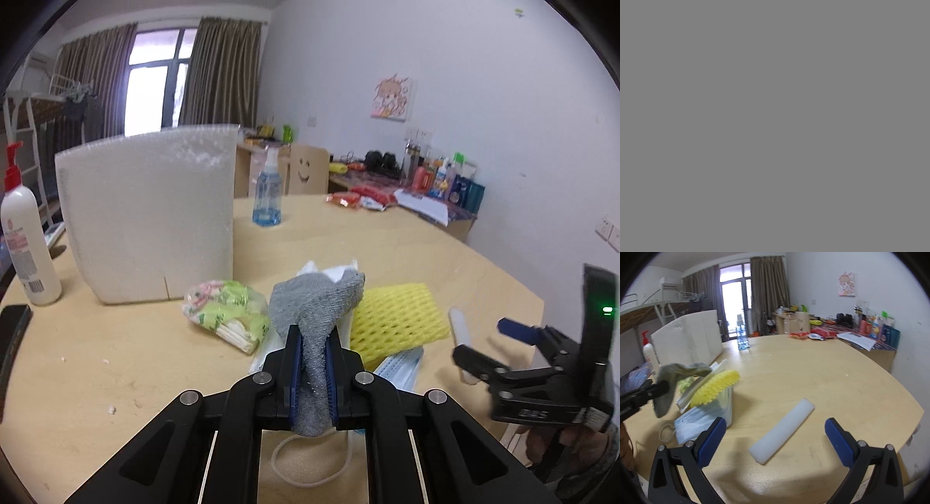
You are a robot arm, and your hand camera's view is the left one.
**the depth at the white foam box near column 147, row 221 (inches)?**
~6.5 in

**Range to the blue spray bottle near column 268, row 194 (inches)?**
~14.6 in

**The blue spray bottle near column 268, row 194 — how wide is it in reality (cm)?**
~4.3 cm

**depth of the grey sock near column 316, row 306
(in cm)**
~11.0 cm

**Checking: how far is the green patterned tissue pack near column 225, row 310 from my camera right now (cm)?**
~18.1 cm

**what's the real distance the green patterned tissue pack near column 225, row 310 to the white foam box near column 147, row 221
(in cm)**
~10.2 cm

